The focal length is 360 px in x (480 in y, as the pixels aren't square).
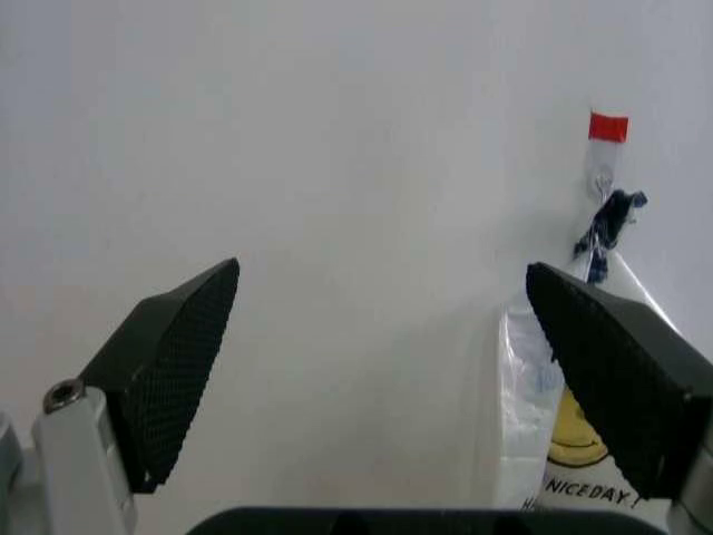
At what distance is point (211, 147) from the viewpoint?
433 mm

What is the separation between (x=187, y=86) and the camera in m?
0.425

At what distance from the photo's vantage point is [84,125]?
0.422 m

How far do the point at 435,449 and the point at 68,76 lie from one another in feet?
1.846

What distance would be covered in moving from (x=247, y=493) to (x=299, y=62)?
1.348 ft

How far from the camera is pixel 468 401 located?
0.480 meters

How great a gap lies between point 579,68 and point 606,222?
5.86 inches

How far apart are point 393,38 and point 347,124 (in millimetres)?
95

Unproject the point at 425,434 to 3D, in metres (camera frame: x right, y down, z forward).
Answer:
(0.092, 0.163, 0.479)

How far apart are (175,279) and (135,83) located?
7.00 inches

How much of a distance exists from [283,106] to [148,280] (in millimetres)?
228

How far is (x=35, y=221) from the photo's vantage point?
42.7 centimetres

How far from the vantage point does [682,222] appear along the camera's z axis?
1.568 feet

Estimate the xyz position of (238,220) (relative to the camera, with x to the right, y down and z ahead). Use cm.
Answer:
(-14.2, -4.5, 44.2)

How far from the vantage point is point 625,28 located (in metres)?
0.453

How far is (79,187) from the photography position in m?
0.427

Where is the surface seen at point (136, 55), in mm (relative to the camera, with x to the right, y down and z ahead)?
(-255, -186, 419)

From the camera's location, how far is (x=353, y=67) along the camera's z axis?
436 mm
